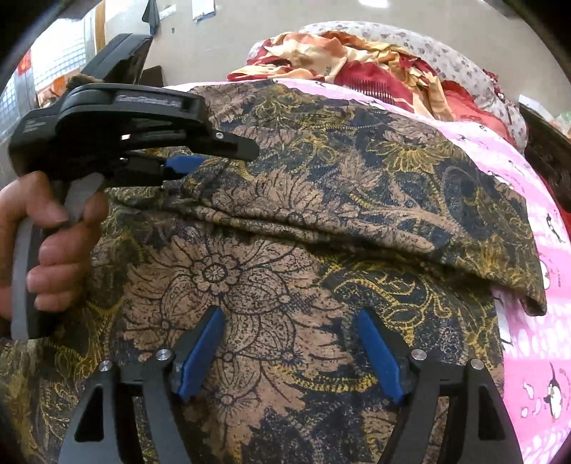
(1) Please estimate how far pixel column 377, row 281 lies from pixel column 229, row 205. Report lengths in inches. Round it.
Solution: Estimated: 4in.
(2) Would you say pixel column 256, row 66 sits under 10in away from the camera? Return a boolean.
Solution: False
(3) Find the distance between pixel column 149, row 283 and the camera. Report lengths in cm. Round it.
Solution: I'd say 12cm.
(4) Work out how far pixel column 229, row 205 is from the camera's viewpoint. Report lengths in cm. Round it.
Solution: Pixel column 229, row 205 sits about 15cm away.
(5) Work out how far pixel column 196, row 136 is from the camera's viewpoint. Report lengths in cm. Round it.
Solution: It's 12cm away.
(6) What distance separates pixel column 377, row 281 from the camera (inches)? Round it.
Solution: 5in.
